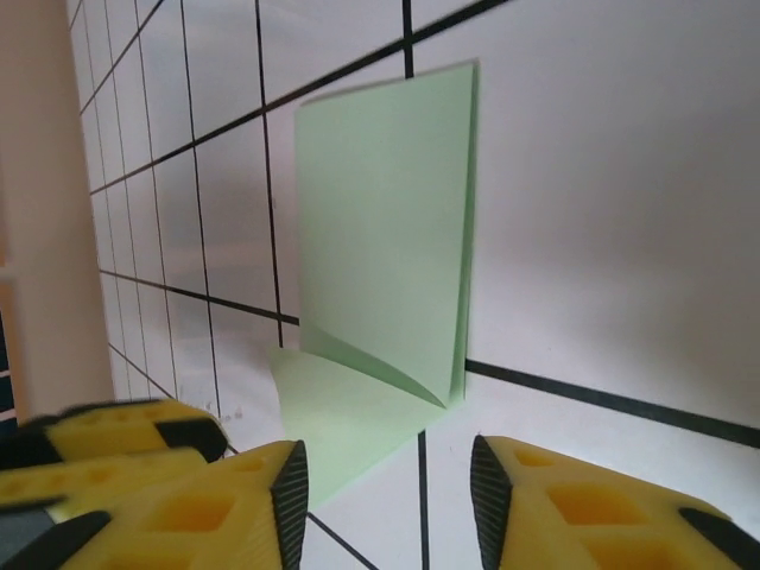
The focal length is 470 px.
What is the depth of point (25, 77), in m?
0.59
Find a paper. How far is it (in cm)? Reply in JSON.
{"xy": [384, 153], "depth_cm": 16.1}
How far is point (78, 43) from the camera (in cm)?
54.9
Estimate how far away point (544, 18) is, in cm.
11.1
